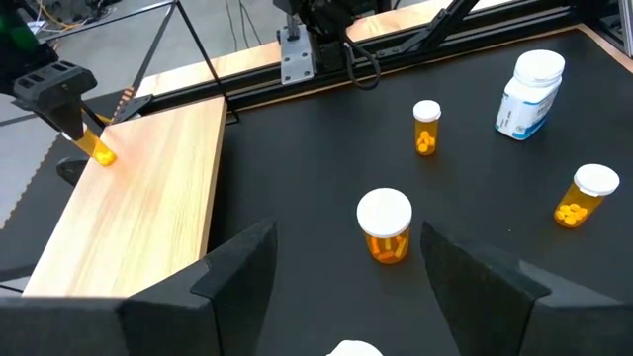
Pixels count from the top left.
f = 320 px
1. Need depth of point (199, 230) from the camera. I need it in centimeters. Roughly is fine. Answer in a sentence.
Point (199, 230) lies at roughly 32 centimetres from the camera.
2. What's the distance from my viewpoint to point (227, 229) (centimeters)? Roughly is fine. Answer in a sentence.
Point (227, 229) lies at roughly 37 centimetres from the camera.
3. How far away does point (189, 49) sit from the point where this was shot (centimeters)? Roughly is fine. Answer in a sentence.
From where the picture was taken, point (189, 49) is about 258 centimetres away.
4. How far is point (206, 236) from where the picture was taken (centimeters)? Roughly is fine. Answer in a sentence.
The estimated depth of point (206, 236) from the camera is 32 centimetres.
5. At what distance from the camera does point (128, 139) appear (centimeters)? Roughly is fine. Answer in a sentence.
The z-distance from the camera to point (128, 139) is 45 centimetres.
